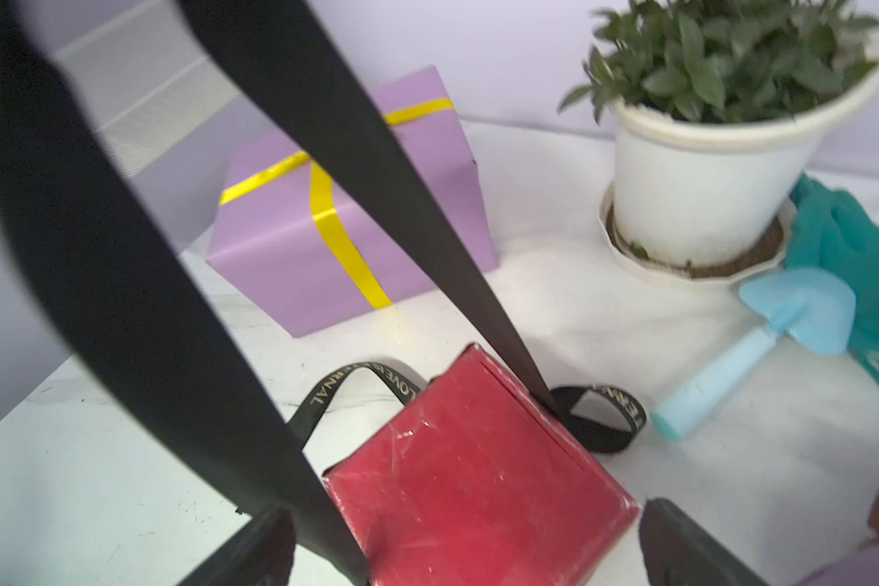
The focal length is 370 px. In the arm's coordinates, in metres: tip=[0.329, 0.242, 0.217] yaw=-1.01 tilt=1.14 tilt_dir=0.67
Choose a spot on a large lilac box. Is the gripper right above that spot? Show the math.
Large lilac box: at (352, 227)
Spot straight below the gripper: (514, 571)
Error right in the image ≈ -0.115 m
Error up in the image ≈ 0.222 m
Image right, in the arm's axes = (cos(yaw), sin(yaw)) = (cos(-1.01), sin(-1.01)) = (0.532, -0.847)
Image up, in the arm's axes = (-sin(yaw), cos(yaw)) = (0.847, 0.532)
Move = error right × image right + error up × image up = -0.115 × (0.532, -0.847) + 0.222 × (0.847, 0.532) = (0.127, 0.216) m
New position = tip + move = (0.329, 0.242) + (0.127, 0.216) = (0.456, 0.458) m
Distance to move = √(0.127² + 0.216²) = 0.251 m
Lined up (within 0.02 m)? 0.251 ≥ 0.02, so no
